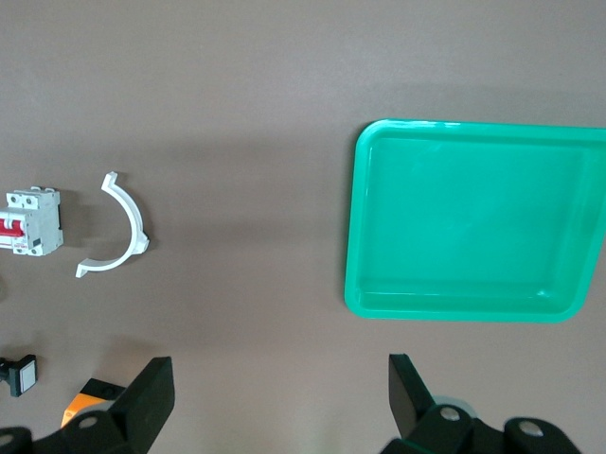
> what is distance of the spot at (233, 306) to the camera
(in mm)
523
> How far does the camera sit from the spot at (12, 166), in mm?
459
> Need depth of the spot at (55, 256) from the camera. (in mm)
497
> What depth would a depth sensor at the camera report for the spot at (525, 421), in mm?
99
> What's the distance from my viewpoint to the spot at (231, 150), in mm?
457
